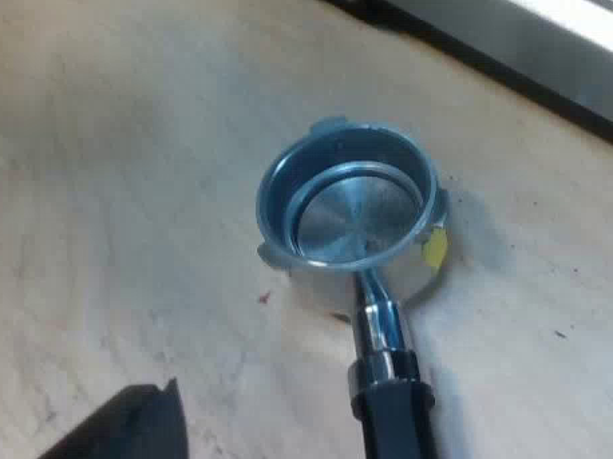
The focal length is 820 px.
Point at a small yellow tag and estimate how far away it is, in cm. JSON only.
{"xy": [434, 250], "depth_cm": 26.6}
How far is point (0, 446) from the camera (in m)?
0.28
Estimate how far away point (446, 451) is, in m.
0.26
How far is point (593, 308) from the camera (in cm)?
27.5
